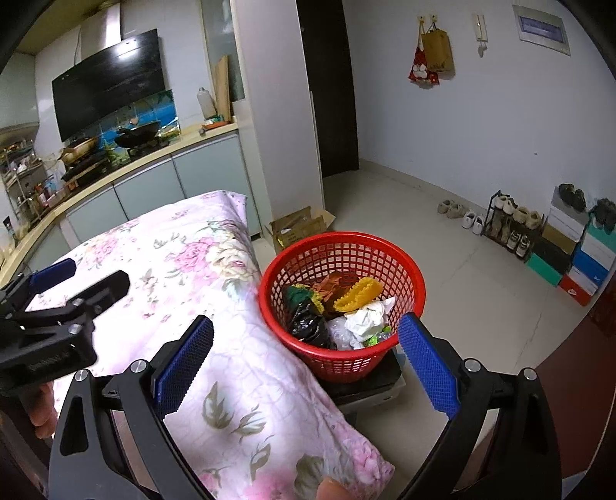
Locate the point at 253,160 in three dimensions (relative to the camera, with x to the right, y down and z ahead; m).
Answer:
(-0.264, -0.466, 1.116)

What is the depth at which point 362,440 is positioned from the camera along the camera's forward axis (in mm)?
172

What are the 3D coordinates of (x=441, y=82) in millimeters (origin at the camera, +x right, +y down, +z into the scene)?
(1003, -1257, 1195)

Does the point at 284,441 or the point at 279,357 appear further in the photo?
the point at 279,357

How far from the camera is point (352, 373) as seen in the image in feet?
0.95

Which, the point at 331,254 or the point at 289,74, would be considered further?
the point at 289,74

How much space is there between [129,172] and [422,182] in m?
2.17

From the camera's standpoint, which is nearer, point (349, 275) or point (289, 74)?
point (349, 275)

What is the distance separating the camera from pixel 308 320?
0.883 feet

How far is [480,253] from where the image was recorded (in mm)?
1182

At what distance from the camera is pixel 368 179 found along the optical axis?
216.4 centimetres

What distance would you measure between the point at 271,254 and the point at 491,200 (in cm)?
146.3

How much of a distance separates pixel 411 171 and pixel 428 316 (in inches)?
58.85

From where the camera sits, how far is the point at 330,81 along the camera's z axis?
70.26 inches

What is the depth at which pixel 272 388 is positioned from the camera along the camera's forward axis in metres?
0.18

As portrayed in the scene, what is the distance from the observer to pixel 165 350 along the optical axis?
0.245 feet

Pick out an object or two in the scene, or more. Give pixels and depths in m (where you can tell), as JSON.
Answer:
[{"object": "dark stand", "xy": [369, 385], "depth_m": 0.352}, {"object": "shoe rack", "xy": [512, 226]}, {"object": "black bag", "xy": [308, 323], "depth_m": 0.268}, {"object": "red mesh basket", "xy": [346, 362]}, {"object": "open cardboard box", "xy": [296, 226], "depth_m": 1.178}]

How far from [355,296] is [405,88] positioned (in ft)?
6.56
